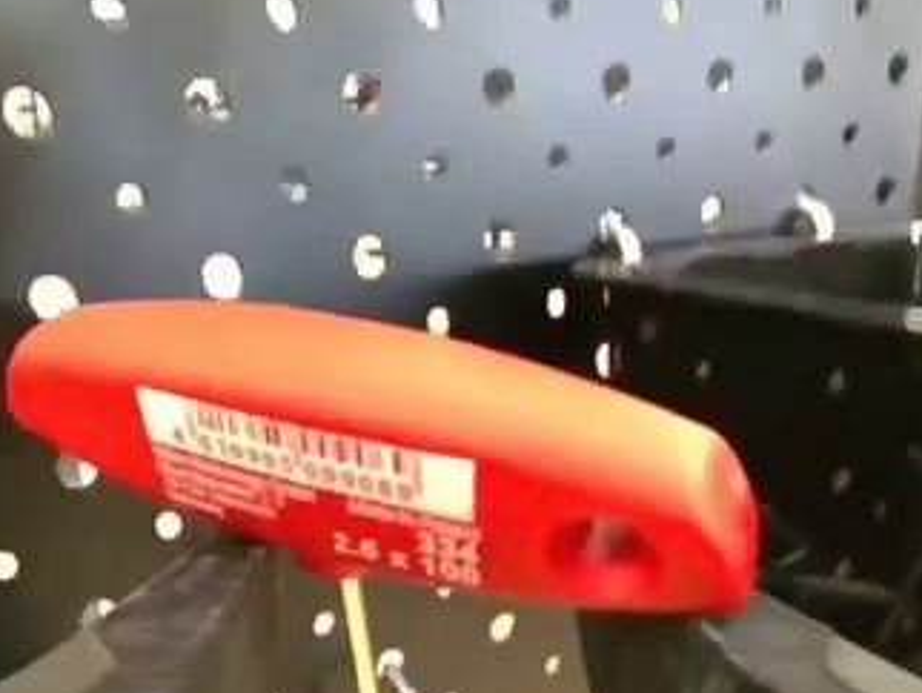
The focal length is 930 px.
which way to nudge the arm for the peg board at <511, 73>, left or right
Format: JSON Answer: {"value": "right"}
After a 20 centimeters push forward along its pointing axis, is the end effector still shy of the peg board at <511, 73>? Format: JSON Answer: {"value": false}
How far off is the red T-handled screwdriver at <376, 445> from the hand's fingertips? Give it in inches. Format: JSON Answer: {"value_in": 1.3}
